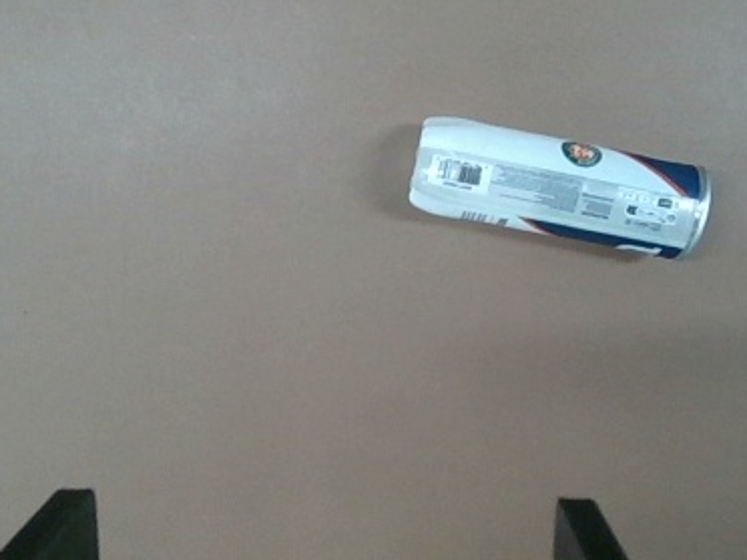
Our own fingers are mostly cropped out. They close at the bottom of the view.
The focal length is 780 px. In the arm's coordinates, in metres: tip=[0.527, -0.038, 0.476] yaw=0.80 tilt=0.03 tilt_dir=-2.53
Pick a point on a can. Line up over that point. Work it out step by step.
Can: at (482, 173)
Where the gripper would land: (383, 274)
Gap right in the picture ~ 0.075 m
Gap up in the picture ~ 0.080 m
Picture right, in the arm's axes = (cos(yaw), sin(yaw)) = (cos(0.80), sin(0.80)) = (0.697, 0.717)
Picture up, in the arm's axes = (-sin(yaw), cos(yaw)) = (-0.717, 0.697)
Move = gap right * picture right + gap up * picture up = 0.075 * (0.697, 0.717) + 0.080 * (-0.717, 0.697) = (-0.005, 0.110) m
New position = tip + move = (0.527, -0.038) + (-0.005, 0.110) = (0.522, 0.072) m
Distance to move = sqrt((-0.005)**2 + 0.110**2) = 0.110 m
Lined up to begin with (within 0.02 m)? 0.110 >= 0.02, so no
